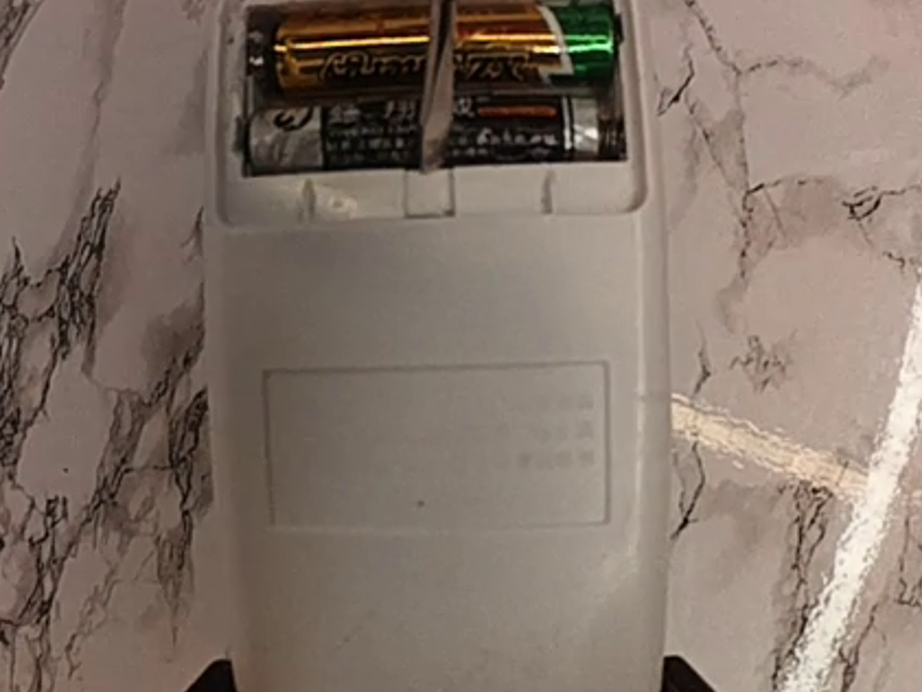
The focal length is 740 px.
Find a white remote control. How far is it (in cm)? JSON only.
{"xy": [439, 498], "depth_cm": 7.8}
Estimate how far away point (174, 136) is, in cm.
26.1
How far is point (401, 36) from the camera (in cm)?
8.3
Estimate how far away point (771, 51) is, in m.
0.215
